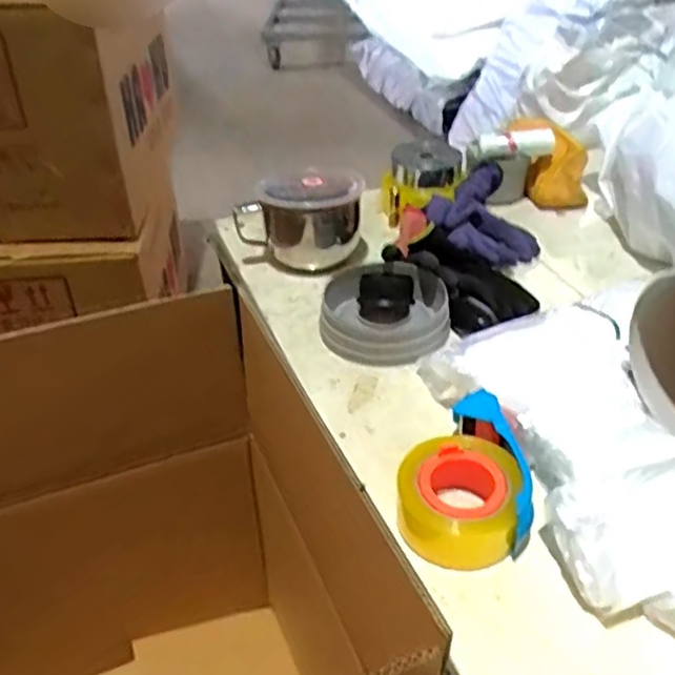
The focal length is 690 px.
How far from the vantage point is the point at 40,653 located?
103.6 cm

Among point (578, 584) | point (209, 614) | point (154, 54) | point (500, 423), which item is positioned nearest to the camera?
point (578, 584)

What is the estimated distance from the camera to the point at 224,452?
36.97 inches

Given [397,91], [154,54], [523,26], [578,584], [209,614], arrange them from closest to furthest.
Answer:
[578,584] → [209,614] → [154,54] → [523,26] → [397,91]

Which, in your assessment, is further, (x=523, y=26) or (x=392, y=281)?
(x=523, y=26)

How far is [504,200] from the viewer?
107.7 cm

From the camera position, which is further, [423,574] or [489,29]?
[489,29]

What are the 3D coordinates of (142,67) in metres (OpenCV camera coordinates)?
(-0.361, -0.499, 1.276)

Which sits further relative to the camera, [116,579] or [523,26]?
[523,26]

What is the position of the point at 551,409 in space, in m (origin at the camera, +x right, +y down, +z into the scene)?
(0.201, 0.068, 0.649)

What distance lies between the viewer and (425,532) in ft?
1.913

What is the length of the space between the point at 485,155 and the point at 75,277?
746 mm

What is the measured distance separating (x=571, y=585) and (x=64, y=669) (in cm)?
86.2

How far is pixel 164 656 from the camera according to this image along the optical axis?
1129 mm

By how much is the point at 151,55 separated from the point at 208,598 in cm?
101.1

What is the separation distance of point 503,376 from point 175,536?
58.9 centimetres

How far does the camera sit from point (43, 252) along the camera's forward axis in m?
1.346

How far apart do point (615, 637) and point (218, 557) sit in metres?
0.696

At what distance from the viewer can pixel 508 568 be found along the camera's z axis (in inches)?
22.84

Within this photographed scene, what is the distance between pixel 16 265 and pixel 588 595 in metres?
1.120

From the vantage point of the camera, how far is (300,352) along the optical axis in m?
0.795

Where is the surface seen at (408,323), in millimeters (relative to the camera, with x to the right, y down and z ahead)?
(83, -17, 806)

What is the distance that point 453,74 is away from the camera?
2277 mm
